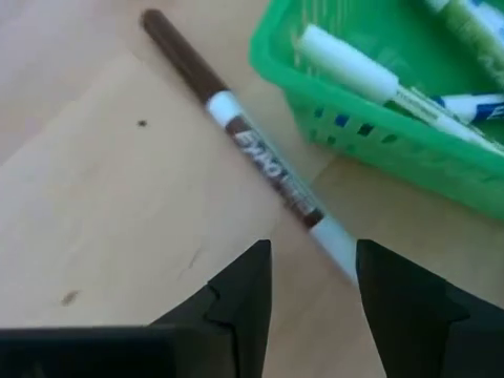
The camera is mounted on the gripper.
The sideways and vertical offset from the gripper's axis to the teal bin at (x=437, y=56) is 2.2 inches to the right and 2.4 inches up.
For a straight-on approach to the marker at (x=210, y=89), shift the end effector 1.5 inches to the left and 1.9 inches up.
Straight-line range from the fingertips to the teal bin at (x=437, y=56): 3.9 inches.
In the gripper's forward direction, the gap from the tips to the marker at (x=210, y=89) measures 1.6 inches.
